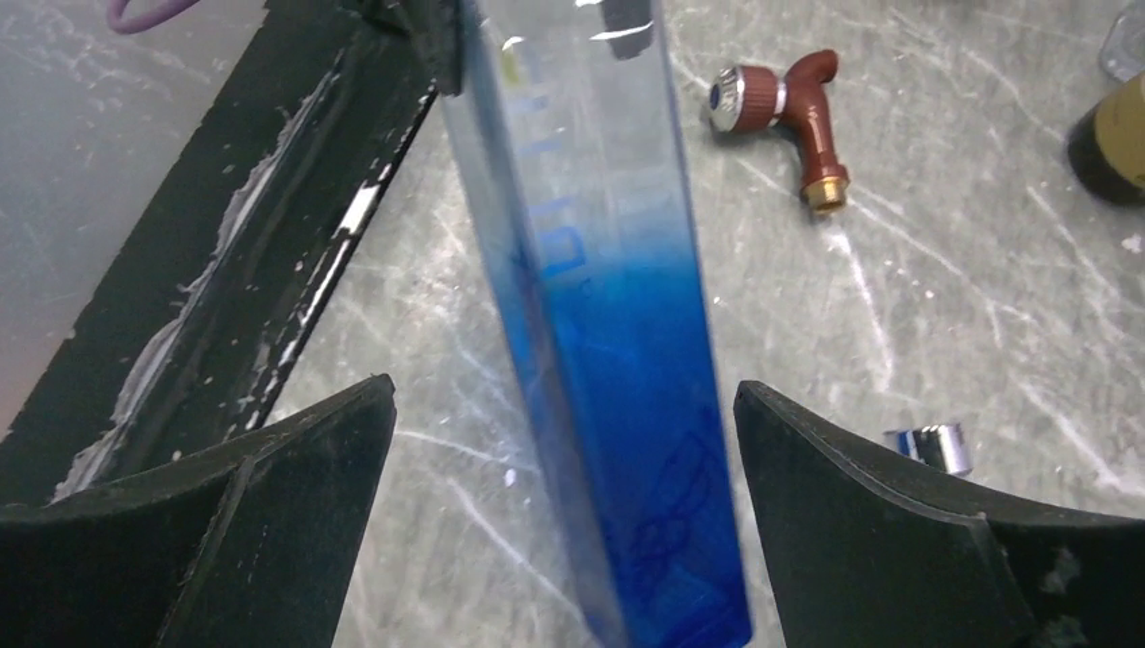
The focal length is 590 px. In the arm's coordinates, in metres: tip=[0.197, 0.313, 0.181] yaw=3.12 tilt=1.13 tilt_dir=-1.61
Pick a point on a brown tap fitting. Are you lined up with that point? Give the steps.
Brown tap fitting: at (756, 100)
Spot straight below the gripper: (561, 411)
Offset right in the picture ≈ 0.109 m
Offset up in the picture ≈ 0.188 m
Picture right, in the arm's axes = (cos(yaw), sin(yaw)) = (cos(3.12), sin(3.12)) = (-1.000, 0.022)
Picture up, in the arm's axes = (-sin(yaw), cos(yaw)) = (-0.022, -1.000)
Move = offset right × picture right + offset up × picture up = 0.109 × (-1.000, 0.022) + 0.188 × (-0.022, -1.000) = (-0.113, -0.186) m
New position = tip + move = (0.197, 0.313) + (-0.113, -0.186) = (0.084, 0.127) m
Distance to move = √((-0.113)² + (-0.186)²) = 0.218 m
Lined up (within 0.02 m)? 0.218 ≥ 0.02, so no
